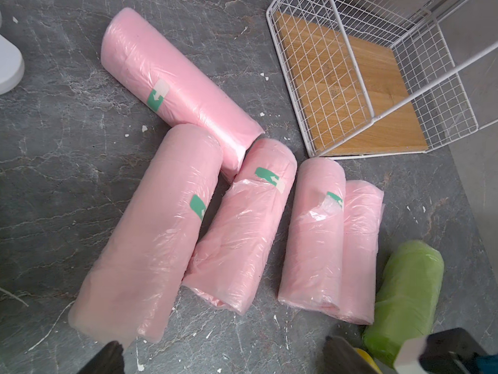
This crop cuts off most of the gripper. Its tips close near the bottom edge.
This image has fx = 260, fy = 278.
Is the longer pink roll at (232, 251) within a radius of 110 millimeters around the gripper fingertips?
yes
